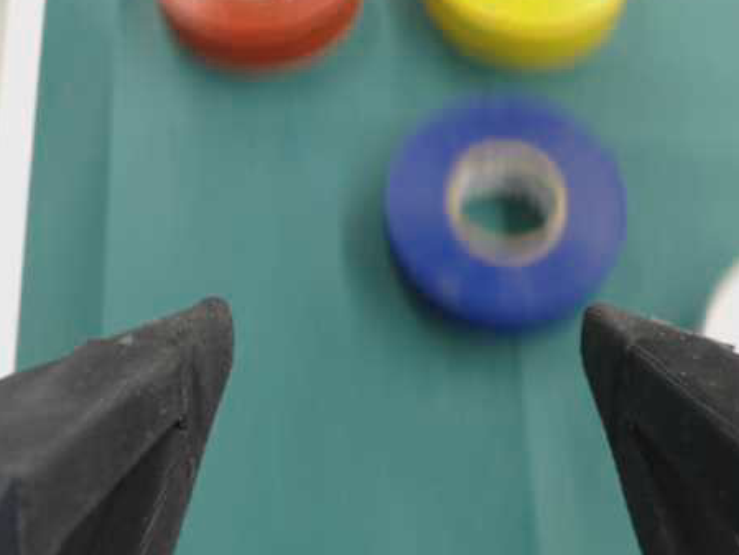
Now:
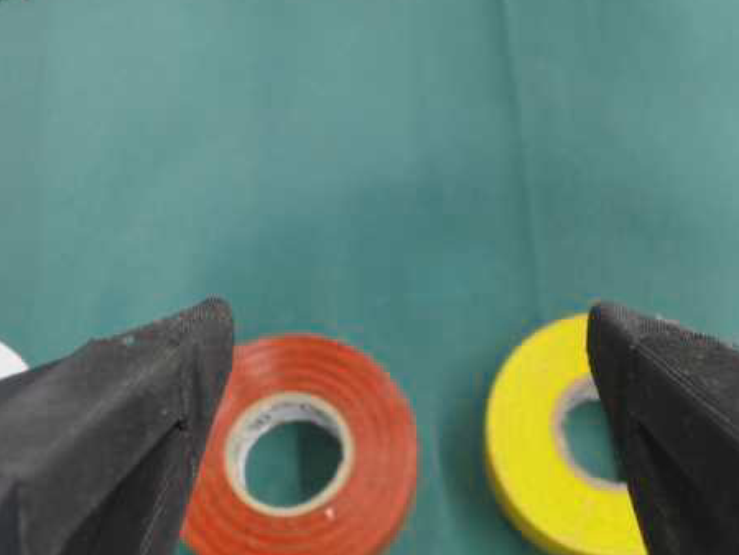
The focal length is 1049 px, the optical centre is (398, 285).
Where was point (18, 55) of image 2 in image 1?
out of view
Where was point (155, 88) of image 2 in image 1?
out of view
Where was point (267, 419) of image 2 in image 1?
out of view
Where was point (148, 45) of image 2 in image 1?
out of view
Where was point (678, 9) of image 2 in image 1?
out of view
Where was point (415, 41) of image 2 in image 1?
out of view
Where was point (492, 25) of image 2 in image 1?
out of view
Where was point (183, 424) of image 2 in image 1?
on the gripper
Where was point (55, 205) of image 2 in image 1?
out of view
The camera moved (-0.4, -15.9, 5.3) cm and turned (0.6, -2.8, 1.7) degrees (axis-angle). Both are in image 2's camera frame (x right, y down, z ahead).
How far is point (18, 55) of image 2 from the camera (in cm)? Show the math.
Same point in image 1: out of view, so can't triangulate
Depth ≈ 39.6 cm
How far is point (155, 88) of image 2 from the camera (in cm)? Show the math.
Same point in image 1: out of view, so can't triangulate
Depth ≈ 38.9 cm
